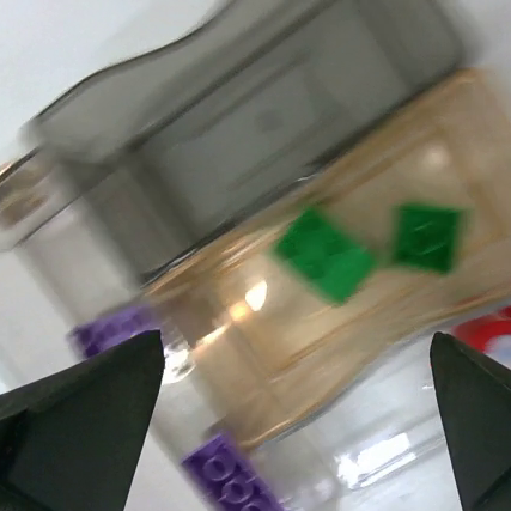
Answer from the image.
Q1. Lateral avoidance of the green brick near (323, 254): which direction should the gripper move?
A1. left

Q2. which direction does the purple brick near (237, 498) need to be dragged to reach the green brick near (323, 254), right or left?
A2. right

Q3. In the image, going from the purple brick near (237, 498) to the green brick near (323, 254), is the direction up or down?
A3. up

